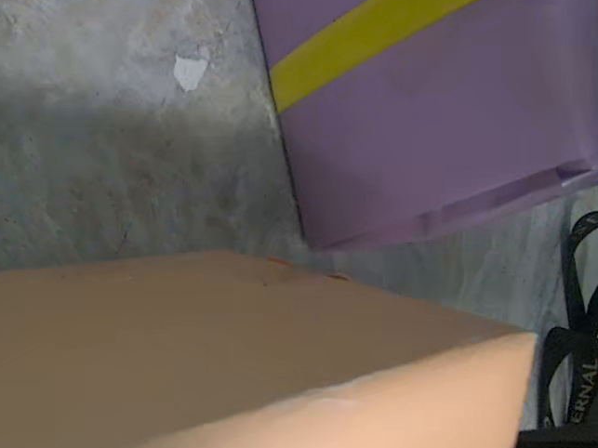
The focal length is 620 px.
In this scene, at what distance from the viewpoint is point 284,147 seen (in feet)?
1.041

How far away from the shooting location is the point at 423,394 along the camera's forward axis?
0.491ft

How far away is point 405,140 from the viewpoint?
0.879ft

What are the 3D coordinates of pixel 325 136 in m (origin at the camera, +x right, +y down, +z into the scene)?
(0.009, -0.034, 0.295)

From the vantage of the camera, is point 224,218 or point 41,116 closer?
point 41,116

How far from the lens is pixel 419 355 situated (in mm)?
156

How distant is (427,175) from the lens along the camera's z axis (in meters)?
0.263

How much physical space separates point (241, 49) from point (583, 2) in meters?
0.135

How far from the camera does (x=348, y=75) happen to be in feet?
0.923

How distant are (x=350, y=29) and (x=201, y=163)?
7.7 cm

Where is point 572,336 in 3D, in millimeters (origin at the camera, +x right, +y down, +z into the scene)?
(192, 81, 501)

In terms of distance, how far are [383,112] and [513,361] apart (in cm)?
12.0

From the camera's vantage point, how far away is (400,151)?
0.886 feet

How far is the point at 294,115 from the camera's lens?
1.005 feet

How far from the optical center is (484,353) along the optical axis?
0.560 feet

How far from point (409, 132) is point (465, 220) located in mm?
39

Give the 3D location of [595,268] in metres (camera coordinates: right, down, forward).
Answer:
(0.231, 0.040, 0.571)

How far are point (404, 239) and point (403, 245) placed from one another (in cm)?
9.6

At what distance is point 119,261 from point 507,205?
0.473ft
